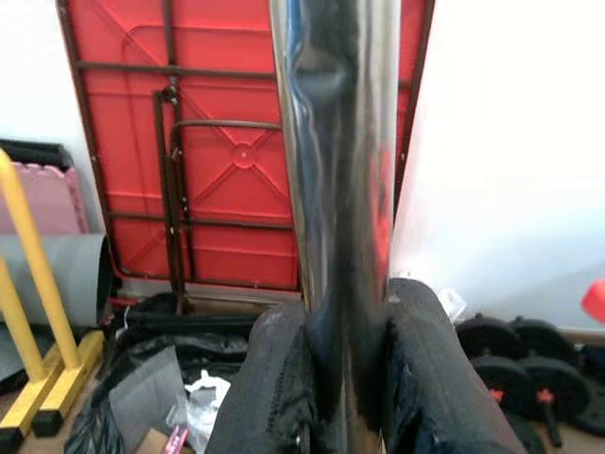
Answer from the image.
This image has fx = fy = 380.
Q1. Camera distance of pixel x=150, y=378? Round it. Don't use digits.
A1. Eighty-three centimetres

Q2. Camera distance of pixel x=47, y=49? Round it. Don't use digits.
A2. One hundred centimetres

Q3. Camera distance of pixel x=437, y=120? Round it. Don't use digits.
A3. One hundred three centimetres

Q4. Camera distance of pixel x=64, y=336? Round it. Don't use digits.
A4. One hundred three centimetres

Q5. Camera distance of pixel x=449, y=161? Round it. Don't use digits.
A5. One hundred eight centimetres

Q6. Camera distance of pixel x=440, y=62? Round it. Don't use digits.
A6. Ninety-six centimetres

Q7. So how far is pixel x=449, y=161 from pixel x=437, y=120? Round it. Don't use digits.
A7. Twelve centimetres

